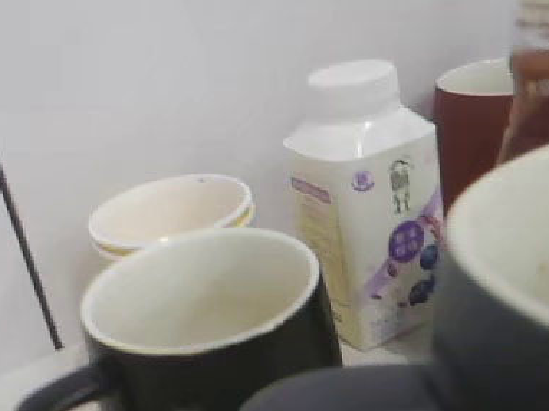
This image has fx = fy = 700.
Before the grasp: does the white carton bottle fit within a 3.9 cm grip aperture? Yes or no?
No
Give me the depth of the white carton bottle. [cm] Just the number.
29.8
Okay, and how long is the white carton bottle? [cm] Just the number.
12.7
